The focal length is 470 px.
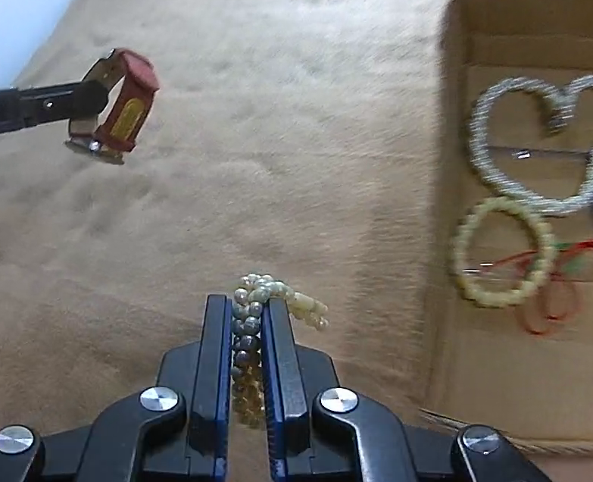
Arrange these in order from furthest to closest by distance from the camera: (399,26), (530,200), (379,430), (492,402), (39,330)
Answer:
(399,26) > (39,330) > (530,200) > (492,402) > (379,430)

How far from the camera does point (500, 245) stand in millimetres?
235

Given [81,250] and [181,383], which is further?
[81,250]

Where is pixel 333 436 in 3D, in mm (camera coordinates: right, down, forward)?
(7, 34, 75)

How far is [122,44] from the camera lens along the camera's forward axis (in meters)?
0.47

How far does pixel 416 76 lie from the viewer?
0.32 m

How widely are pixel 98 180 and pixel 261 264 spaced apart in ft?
0.58

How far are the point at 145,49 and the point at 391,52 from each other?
0.27 metres

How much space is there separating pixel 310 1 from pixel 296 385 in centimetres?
41.5

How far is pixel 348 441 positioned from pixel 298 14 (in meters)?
0.41

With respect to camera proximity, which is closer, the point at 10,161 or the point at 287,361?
the point at 287,361

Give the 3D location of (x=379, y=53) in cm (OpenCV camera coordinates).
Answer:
(6.9, -14.6, 34.4)

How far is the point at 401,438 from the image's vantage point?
0.07 m

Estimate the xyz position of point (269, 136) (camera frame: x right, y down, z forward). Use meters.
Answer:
(-0.019, -0.075, 0.330)

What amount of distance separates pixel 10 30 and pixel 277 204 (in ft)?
1.63

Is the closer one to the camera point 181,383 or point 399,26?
point 181,383

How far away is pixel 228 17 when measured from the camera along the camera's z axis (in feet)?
1.43

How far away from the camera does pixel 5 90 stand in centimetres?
14.9

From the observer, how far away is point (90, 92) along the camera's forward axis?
20.9 cm

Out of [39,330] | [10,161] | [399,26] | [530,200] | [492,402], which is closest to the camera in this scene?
[492,402]

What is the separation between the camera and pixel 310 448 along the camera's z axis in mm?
73

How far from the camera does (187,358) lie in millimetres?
91
